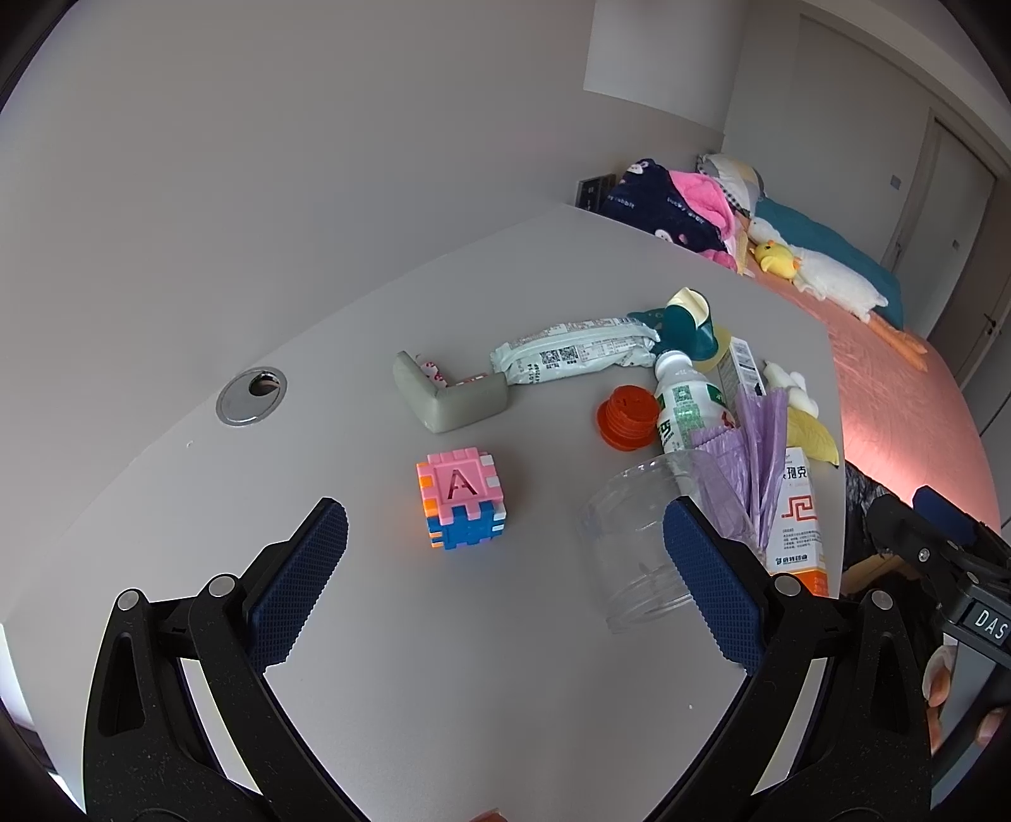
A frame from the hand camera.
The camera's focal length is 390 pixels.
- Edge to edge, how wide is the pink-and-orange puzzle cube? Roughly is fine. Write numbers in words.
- Thirty-nine millimetres
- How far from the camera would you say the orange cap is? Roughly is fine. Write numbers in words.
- Two hundred forty-two millimetres
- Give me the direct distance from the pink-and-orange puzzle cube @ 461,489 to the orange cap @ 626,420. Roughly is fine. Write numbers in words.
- One hundred seventeen millimetres
